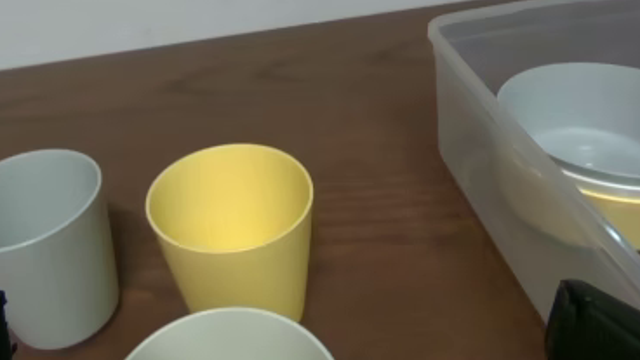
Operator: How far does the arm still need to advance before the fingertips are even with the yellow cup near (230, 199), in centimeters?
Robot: About 17.9 cm.
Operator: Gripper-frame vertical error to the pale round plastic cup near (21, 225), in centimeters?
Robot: Move the gripper 11.7 cm down.
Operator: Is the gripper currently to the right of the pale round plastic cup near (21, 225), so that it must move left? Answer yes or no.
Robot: yes
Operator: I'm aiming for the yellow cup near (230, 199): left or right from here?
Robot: Looks like left.
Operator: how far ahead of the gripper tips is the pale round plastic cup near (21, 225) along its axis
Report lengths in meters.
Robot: 0.178 m along the approach axis.
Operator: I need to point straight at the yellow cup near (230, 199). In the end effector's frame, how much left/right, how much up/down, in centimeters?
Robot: Shift 1.9 cm left and 10.0 cm down.
